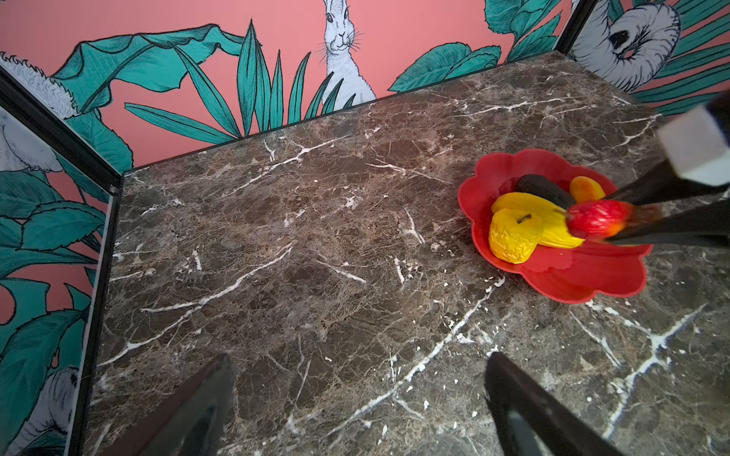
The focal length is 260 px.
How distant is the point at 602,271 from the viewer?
348mm

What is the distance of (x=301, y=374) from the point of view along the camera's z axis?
321 millimetres

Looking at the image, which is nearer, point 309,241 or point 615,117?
point 309,241

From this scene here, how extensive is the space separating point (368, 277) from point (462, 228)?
0.570 feet

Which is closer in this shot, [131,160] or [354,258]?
[354,258]

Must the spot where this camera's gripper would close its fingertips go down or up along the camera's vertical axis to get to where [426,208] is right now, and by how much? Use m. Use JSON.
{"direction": "up", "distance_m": 0.070}

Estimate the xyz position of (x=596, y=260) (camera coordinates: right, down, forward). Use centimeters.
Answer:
(33.6, 5.3, 36.2)

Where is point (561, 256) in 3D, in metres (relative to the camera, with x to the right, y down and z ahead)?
(0.298, 0.049, 0.376)

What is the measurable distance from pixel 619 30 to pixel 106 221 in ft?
3.91

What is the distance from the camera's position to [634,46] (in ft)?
1.98

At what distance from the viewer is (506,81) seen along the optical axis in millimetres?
644

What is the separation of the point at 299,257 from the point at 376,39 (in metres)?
0.45

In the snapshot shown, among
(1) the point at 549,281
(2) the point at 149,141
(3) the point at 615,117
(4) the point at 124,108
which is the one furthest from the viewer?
(3) the point at 615,117

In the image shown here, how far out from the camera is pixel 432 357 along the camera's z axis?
326mm

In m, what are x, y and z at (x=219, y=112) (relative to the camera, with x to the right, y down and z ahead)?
(-0.283, -0.206, 0.522)

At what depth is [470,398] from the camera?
0.990 ft

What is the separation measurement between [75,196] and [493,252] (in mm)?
698

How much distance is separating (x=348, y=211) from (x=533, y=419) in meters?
0.39

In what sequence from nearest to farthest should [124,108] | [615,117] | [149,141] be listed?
[124,108] → [149,141] → [615,117]

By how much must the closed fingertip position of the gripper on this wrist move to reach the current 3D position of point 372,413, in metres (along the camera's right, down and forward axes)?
(0.016, 0.159, 0.204)

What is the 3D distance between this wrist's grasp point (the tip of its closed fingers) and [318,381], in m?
0.26

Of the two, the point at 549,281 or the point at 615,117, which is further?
the point at 615,117

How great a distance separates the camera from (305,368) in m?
0.32

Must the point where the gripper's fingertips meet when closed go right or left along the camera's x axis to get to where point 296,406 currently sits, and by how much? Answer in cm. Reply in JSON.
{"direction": "left", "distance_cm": 7.3}

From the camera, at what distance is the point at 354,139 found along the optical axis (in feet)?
1.80

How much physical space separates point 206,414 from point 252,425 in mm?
283

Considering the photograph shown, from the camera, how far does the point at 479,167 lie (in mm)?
431
